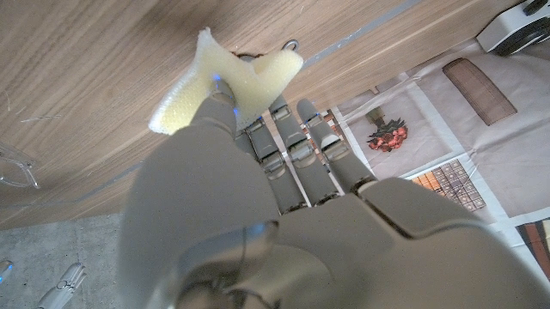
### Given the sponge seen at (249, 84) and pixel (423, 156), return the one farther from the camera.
Pixel (423, 156)

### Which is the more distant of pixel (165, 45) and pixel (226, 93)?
Pixel (165, 45)

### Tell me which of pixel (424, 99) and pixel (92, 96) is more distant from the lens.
Pixel (424, 99)

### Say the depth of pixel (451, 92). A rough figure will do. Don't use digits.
Eighteen inches

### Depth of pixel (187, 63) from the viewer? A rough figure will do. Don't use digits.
Ten inches

